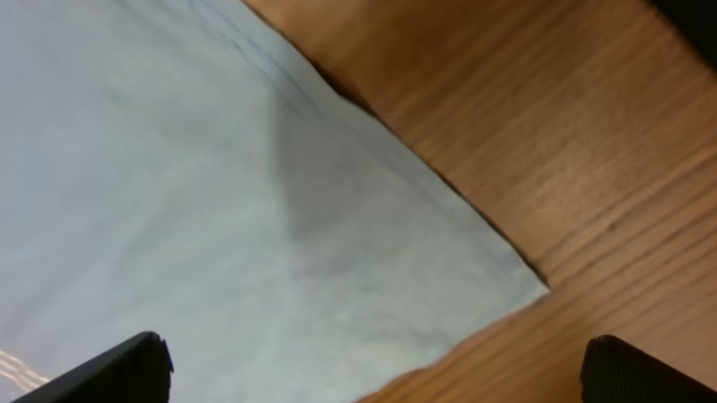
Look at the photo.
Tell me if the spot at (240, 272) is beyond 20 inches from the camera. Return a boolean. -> false
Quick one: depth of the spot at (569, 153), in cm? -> 18 centimetres
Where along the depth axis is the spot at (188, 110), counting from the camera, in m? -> 0.19 metres
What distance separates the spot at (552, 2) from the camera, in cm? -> 16 centimetres
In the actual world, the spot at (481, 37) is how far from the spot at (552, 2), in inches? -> 1 inch
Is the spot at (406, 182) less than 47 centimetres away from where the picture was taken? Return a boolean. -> true
